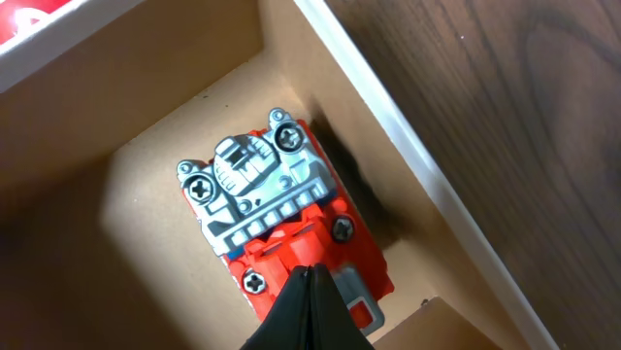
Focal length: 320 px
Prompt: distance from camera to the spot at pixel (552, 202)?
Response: 199 millimetres.

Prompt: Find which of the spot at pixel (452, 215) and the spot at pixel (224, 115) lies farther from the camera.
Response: The spot at pixel (224, 115).

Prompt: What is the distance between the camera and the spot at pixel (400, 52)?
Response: 189 millimetres.

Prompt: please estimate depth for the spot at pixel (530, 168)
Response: 197 millimetres.

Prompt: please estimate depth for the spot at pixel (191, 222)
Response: 180 millimetres.

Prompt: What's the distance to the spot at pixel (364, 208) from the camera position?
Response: 186 millimetres.

